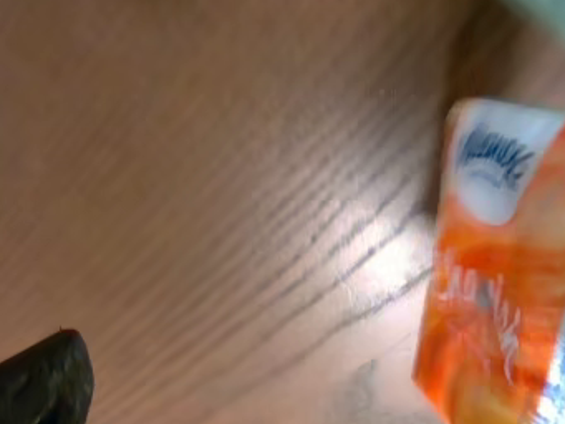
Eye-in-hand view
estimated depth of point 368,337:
0.184 m.
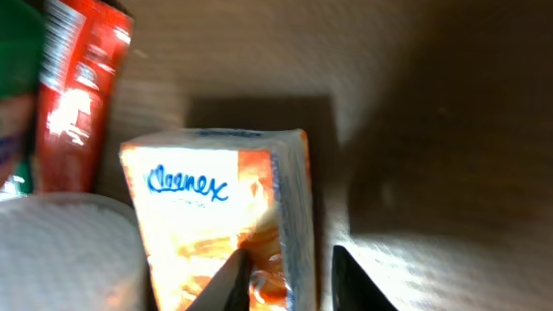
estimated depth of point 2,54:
0.110 m.
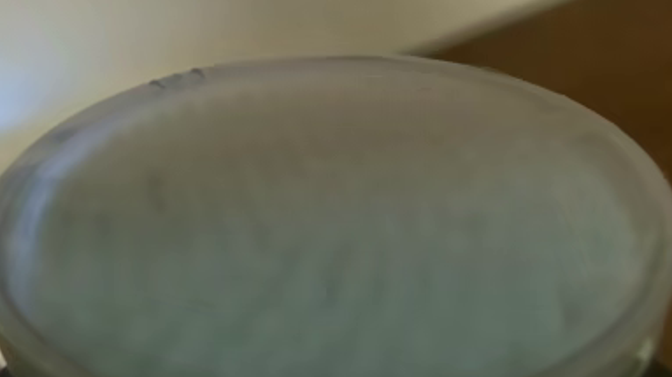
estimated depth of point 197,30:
0.381 m.
